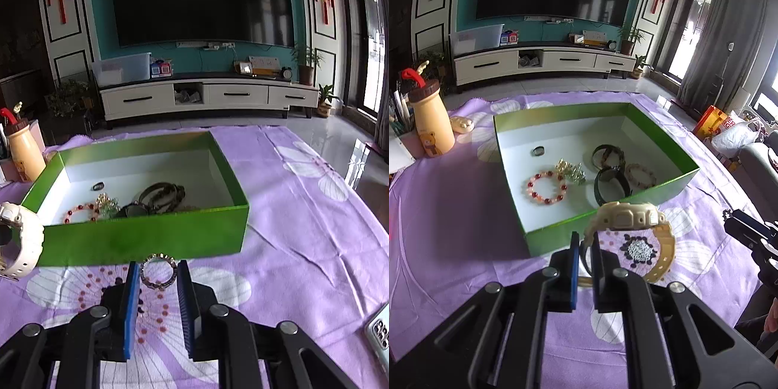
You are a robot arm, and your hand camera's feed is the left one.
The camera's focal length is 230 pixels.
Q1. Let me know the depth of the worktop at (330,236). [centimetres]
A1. 28.2 centimetres

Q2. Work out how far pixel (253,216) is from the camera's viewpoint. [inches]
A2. 12.4 inches

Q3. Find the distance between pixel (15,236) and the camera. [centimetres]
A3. 16.1 centimetres

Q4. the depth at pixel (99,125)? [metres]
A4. 1.857 metres

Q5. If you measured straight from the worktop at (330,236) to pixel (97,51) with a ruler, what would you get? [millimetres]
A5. 2185 millimetres

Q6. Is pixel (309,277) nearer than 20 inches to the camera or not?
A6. Yes

